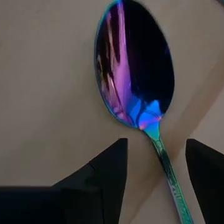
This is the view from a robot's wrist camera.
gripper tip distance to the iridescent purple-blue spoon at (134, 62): 0.05 m
